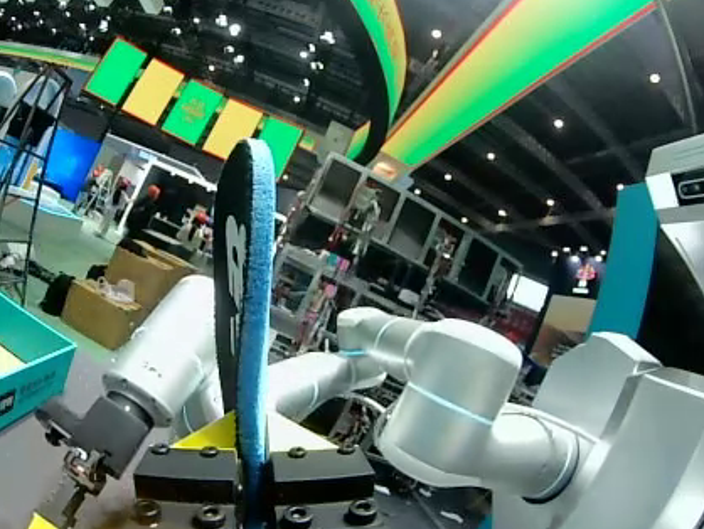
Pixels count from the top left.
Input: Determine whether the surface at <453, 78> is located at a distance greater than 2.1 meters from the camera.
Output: yes
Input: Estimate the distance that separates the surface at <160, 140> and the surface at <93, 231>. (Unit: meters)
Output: ~2.30 meters
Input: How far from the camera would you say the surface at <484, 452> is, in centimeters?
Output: ~35 centimeters
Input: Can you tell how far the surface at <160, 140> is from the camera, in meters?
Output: ~6.12 meters
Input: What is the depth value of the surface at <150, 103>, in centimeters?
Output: ~565 centimeters
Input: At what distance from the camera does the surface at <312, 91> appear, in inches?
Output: ~258 inches
